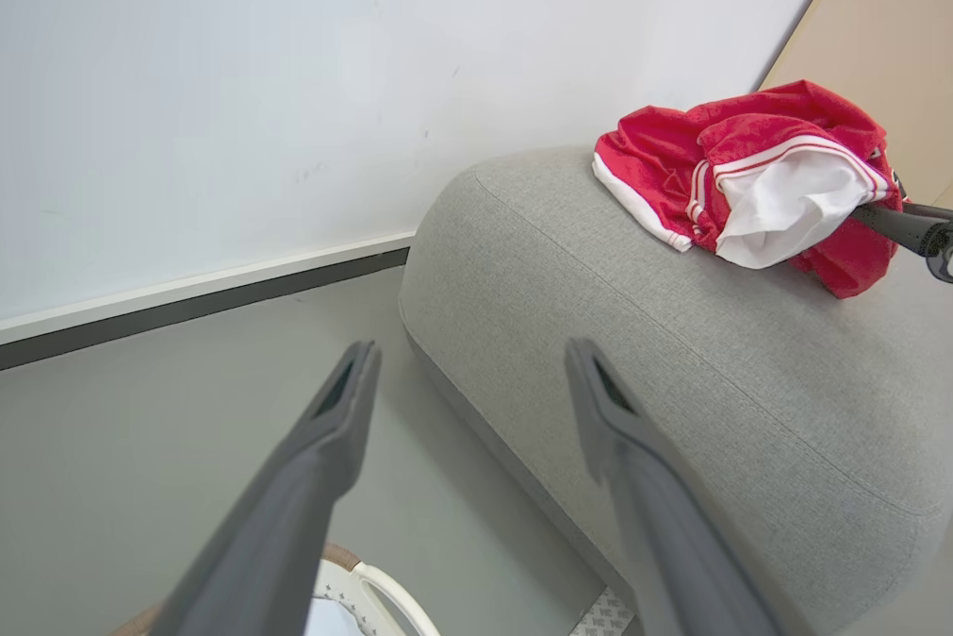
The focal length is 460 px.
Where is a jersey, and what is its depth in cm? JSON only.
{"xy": [745, 145], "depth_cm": 41.3}
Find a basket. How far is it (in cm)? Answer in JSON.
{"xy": [368, 584], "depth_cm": 35.4}
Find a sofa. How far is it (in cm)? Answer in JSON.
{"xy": [707, 361], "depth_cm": 36.3}
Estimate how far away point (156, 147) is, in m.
0.49
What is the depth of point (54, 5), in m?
0.37
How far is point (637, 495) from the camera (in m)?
0.07
